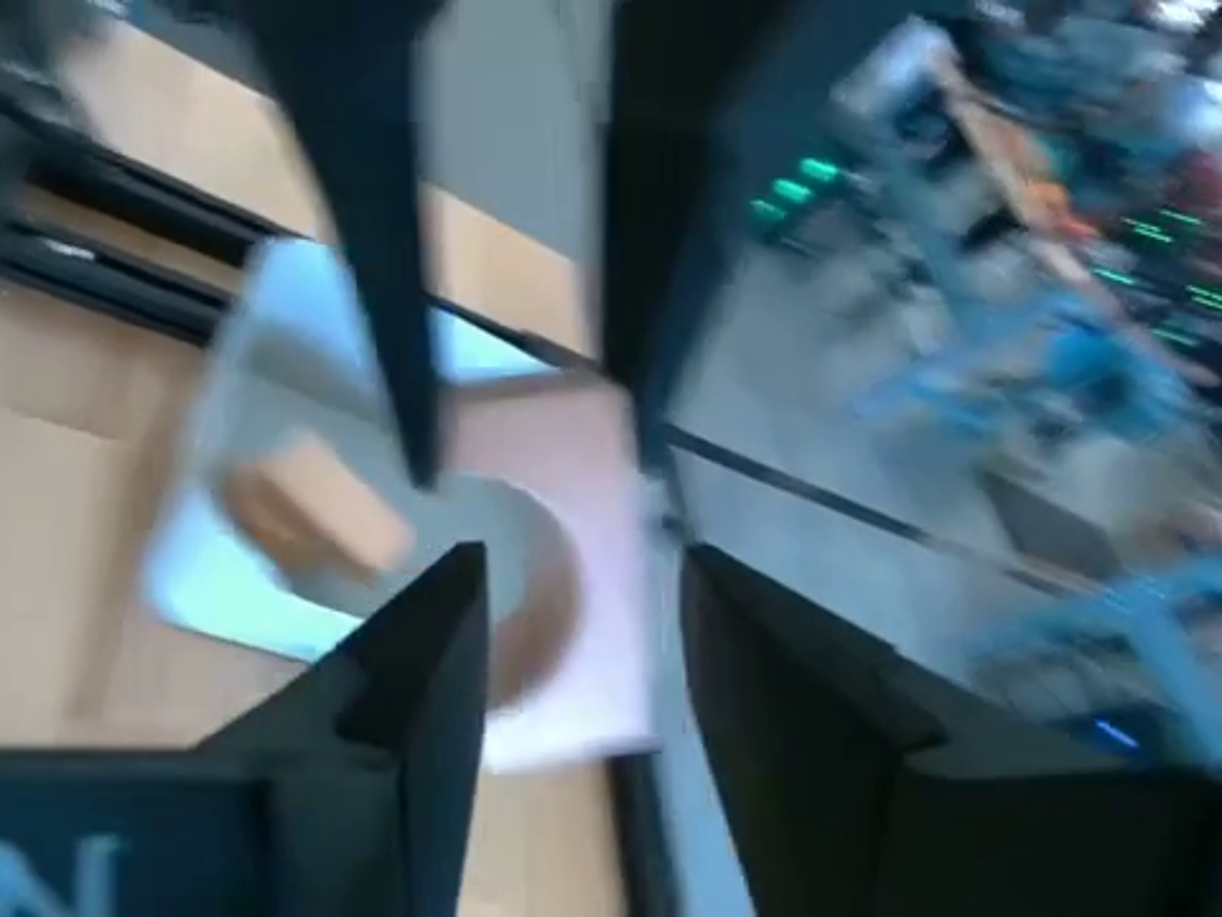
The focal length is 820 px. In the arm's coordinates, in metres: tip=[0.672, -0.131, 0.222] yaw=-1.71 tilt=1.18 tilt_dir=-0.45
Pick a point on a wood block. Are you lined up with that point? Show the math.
Wood block: pixel (322, 510)
Where the gripper would land if lowered straight down: (88, 904)
Offset right in the image ≈ 0.029 m
Offset up in the image ≈ 0.126 m
Image right, in the arm's axes = (cos(yaw), sin(yaw)) = (cos(-1.71), sin(-1.71)) = (-0.139, -0.990)
Image up, in the arm's axes = (-sin(yaw), cos(yaw)) = (0.990, -0.139)
Move = offset right × image right + offset up × image up = 0.029 × (-0.139, -0.990) + 0.126 × (0.990, -0.139) = (0.121, -0.046) m
New position = tip + move = (0.672, -0.131) + (0.121, -0.046) = (0.793, -0.177) m
Distance to move = √(0.121² + (-0.046)²) = 0.129 m
Lined up (within 0.02 m)? 0.129 ≥ 0.02, so no
